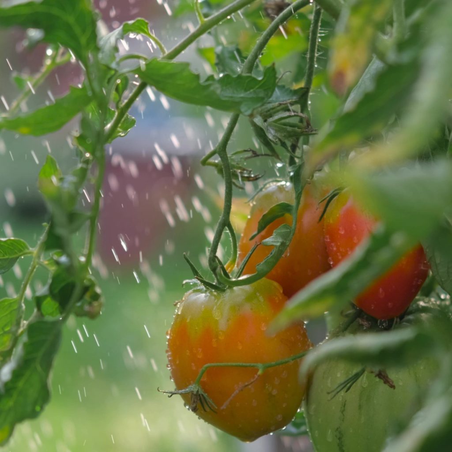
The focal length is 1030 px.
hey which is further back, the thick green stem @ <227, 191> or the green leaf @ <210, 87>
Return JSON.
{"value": "thick green stem"}
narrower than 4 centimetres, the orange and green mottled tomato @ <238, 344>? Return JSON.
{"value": false}
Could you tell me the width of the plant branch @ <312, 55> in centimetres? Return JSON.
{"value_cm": 0.5}
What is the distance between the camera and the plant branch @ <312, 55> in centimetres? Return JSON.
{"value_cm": 62.2}
